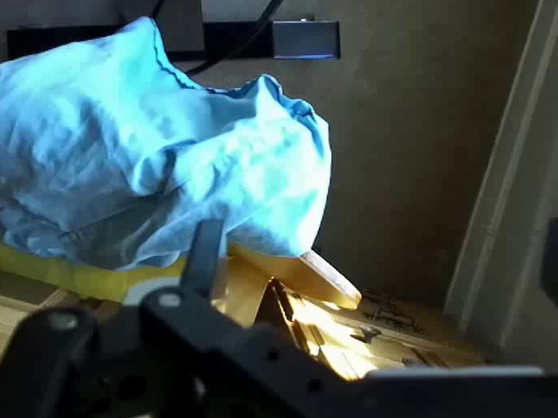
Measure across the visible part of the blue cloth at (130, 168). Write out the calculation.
Real span ≈ 21.8 cm
Opposite edges: (120, 31), (138, 265)
Span in pixels = √((138 - 120)² + (265 - 31)²) = 235 px
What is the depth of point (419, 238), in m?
1.281
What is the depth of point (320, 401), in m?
0.082
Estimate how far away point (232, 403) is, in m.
0.092
